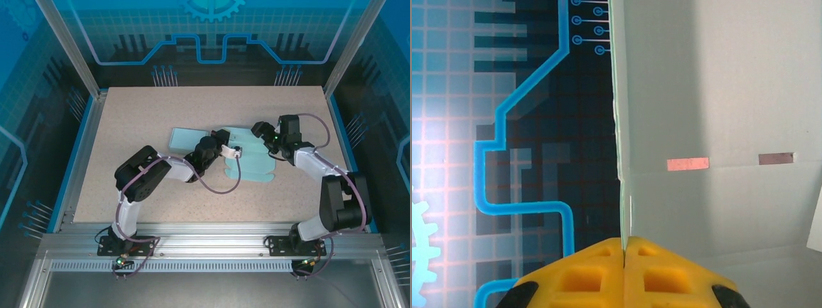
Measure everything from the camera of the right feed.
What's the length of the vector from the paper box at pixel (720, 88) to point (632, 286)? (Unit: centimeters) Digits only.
10.4
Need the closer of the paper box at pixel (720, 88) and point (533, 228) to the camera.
paper box at pixel (720, 88)
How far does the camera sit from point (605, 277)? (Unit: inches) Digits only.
2.7
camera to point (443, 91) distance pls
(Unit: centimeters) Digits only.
44.6
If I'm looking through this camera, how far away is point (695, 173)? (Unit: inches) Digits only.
5.1
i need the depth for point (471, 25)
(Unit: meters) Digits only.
0.462
